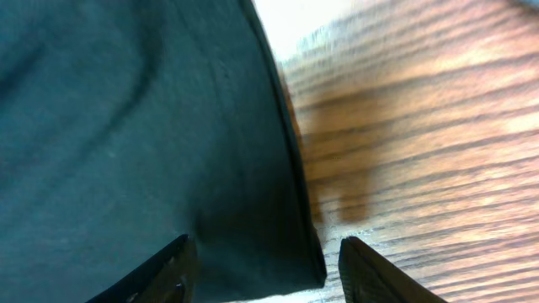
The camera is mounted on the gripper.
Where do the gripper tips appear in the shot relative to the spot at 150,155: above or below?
Below.

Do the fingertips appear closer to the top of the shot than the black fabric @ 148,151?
No.

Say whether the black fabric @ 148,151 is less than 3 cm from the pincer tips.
No.

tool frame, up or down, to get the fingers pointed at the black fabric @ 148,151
Up.

